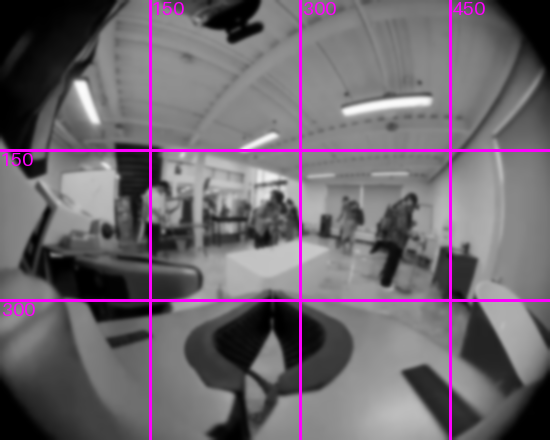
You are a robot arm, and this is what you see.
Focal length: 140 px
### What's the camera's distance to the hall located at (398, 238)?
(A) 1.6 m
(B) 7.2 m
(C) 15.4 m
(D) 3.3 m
A

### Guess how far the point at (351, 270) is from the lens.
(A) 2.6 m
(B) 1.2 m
A

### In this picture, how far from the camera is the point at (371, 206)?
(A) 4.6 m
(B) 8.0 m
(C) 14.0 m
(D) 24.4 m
A

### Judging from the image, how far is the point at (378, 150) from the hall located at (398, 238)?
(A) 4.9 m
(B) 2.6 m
B

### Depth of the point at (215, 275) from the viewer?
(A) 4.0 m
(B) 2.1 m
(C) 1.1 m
B

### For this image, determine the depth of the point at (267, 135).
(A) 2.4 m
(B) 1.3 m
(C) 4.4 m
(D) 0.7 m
A

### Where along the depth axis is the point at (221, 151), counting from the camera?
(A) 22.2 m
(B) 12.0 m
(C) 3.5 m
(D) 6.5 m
C

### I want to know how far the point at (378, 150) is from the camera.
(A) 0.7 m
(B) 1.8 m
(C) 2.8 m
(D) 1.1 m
C

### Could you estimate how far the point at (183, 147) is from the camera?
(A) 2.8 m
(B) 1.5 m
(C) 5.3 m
A

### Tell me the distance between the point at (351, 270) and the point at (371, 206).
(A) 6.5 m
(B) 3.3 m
B

